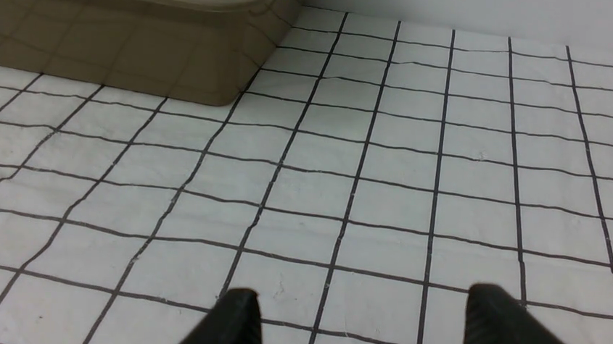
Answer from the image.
(1) Please report the distance between the lens and point column 260, row 198. Give it in centimeters.
Solution: About 37.8 centimeters
(2) How far apart are point column 461, row 73 and point column 498, row 279 in real space, point to point? Give it in centimeters.
Solution: About 22.2 centimeters
(3) What's the depth of point column 476, row 118 in this frame? Give it in centimeters.
Solution: About 45.7 centimeters
(4) Given point column 516, row 14 and point column 316, row 315, return the one closer to the camera.
Solution: Point column 316, row 315
